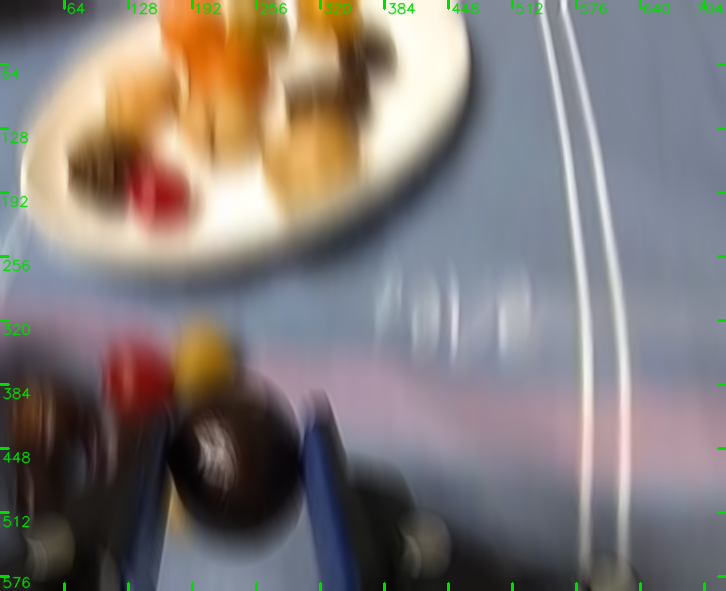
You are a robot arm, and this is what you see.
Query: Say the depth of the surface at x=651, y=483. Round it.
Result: 0.18m.
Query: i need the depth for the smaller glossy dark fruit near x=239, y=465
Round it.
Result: 0.11m.
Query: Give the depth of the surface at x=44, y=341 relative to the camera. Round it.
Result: 0.27m.
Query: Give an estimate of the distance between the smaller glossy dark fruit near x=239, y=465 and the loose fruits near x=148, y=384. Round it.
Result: 0.13m.
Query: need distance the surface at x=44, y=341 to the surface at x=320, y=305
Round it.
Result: 0.14m.
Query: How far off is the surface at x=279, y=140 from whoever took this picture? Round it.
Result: 0.27m.
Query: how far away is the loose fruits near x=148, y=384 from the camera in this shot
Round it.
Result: 0.23m.
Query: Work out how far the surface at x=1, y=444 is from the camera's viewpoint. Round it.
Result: 0.24m.
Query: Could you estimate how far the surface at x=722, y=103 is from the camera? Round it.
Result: 0.26m.
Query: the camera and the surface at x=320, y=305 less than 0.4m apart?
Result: Yes.
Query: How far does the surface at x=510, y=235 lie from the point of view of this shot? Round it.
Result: 0.25m.
